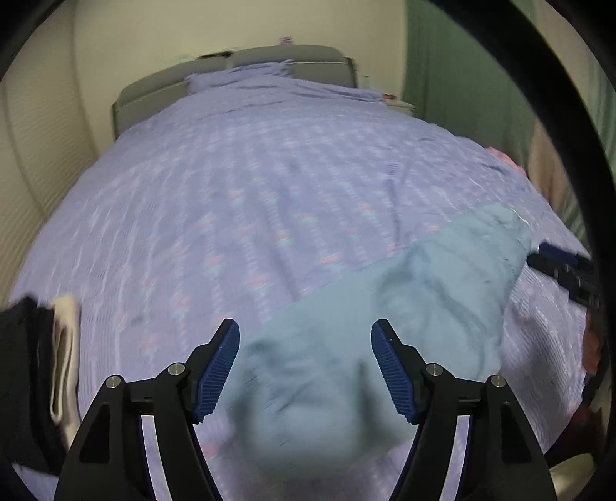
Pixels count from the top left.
direct distance the point at (439, 160)–the light blue pants at (385, 308) ... 54 centimetres
the point at (248, 205) camera distance ... 36 centimetres
bed position in the image ... (230, 185)
direct distance the point at (149, 177)–the point at (104, 234) ... 20 centimetres
